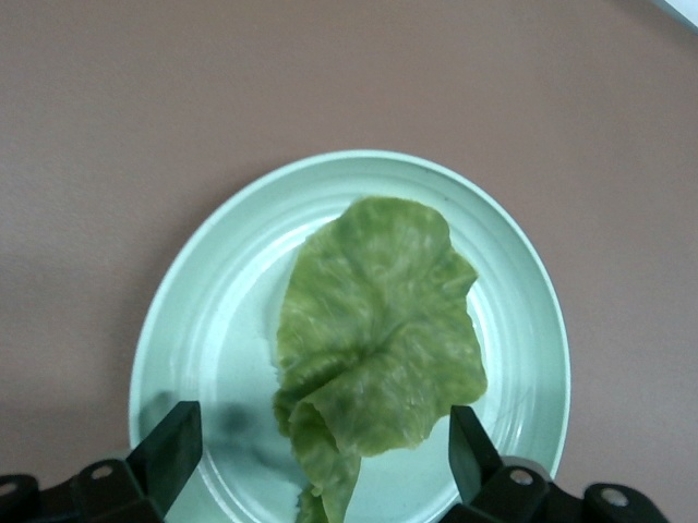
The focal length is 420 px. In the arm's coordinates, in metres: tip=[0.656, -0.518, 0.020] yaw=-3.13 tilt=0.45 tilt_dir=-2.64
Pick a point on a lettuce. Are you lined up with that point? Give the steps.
Lettuce: pixel (376, 339)
Going straight down, the gripper lands at: (322, 423)
Error right in the picture ~ 0.028 m
Error up in the picture ~ 0.032 m
Picture right, in the arm's axes = (cos(yaw), sin(yaw)) = (cos(-3.13), sin(-3.13)) = (-1.000, -0.012)
Picture up, in the arm's axes = (-sin(yaw), cos(yaw)) = (0.012, -1.000)
Move = error right * picture right + error up * picture up = 0.028 * (-1.000, -0.012) + 0.032 * (0.012, -1.000) = (-0.028, -0.032) m
Target = tip + move = (0.656, -0.518) + (-0.028, -0.032) = (0.628, -0.550) m
Length of the move = sqrt((-0.028)**2 + (-0.032)**2) = 0.043 m
Lined up (within 0.02 m)? 0.043 >= 0.02, so no
